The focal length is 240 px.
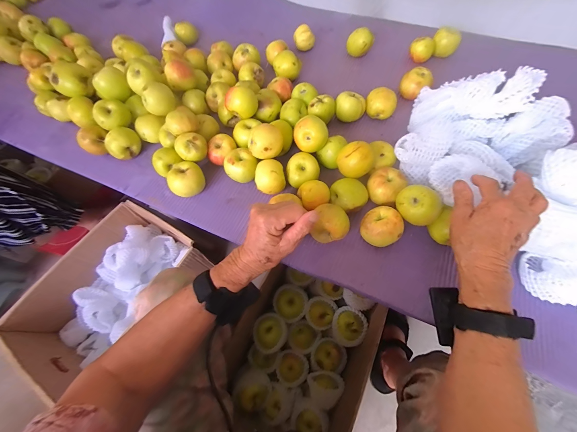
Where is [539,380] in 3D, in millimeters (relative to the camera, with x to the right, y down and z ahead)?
(541, 354, 525)

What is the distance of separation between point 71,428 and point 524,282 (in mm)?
567

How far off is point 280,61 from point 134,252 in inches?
23.96

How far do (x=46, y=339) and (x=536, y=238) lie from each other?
1042 millimetres

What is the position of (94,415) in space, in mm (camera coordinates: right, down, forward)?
(-184, 189, 232)

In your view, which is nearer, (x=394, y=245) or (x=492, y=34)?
(x=394, y=245)

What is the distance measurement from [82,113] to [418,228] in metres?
0.720

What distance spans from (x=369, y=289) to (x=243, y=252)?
204mm

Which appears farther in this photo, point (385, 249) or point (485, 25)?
point (485, 25)

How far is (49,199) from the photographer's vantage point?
26.52 inches

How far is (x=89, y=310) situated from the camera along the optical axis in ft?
1.972

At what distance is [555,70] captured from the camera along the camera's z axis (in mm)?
528

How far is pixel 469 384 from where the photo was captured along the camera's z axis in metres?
0.240

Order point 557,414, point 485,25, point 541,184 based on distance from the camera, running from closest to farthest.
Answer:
point 541,184 → point 557,414 → point 485,25

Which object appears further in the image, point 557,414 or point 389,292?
point 557,414

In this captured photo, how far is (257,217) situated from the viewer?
28.9 cm

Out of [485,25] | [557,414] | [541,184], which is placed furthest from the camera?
[485,25]

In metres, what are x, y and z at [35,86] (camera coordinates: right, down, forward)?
(-0.581, -0.299, 0.563)

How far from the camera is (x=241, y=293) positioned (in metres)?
0.347

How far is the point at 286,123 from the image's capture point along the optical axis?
496 mm

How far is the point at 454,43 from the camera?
0.597 m

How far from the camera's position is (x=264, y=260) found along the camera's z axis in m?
0.309

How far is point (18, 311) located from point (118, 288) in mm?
189
